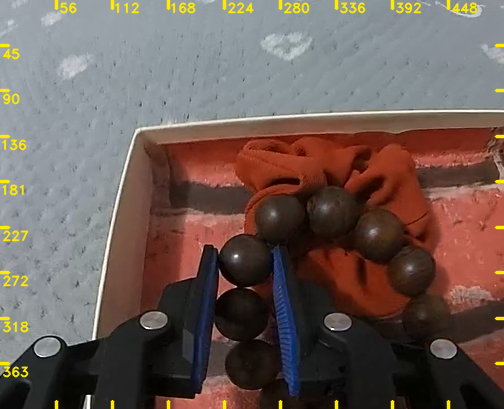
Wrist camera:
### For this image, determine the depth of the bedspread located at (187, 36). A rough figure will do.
0.27m.

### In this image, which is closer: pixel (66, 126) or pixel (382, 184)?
Pixel (382, 184).

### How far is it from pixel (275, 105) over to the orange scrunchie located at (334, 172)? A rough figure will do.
0.09m.

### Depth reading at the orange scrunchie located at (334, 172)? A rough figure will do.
0.15m.

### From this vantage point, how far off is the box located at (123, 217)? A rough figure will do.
0.14m.

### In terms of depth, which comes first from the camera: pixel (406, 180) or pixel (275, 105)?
Pixel (406, 180).

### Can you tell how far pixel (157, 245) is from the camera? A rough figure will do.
0.16m.

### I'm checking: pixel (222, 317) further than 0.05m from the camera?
Yes.

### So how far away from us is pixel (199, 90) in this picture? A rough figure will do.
0.23m.

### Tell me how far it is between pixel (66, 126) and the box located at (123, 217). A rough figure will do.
0.13m.

